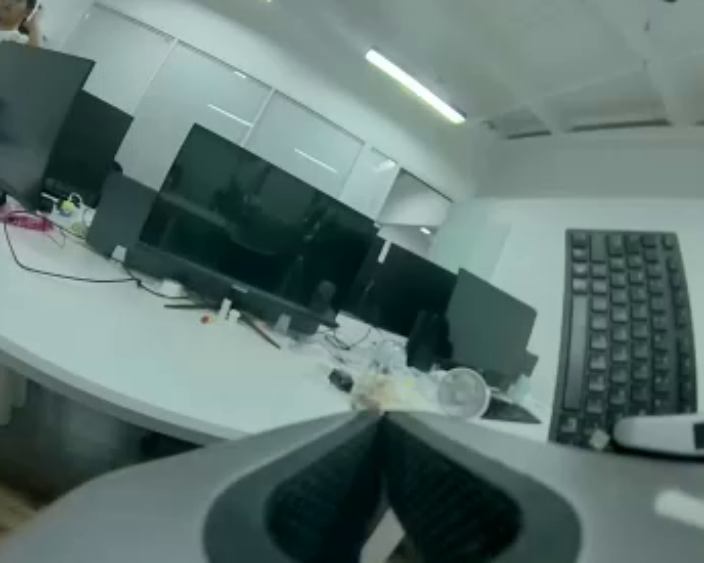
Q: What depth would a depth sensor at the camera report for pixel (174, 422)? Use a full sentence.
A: The photo places pixel (174, 422) at a depth of 17.2 inches.
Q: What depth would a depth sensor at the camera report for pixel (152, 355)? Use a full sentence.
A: The photo places pixel (152, 355) at a depth of 21.3 inches.
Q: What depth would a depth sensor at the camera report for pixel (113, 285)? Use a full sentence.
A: The photo places pixel (113, 285) at a depth of 27.8 inches.
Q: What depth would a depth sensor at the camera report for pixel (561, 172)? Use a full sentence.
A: The photo places pixel (561, 172) at a depth of 118.0 inches.
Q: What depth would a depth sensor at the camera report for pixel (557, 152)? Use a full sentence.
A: The photo places pixel (557, 152) at a depth of 123.7 inches.
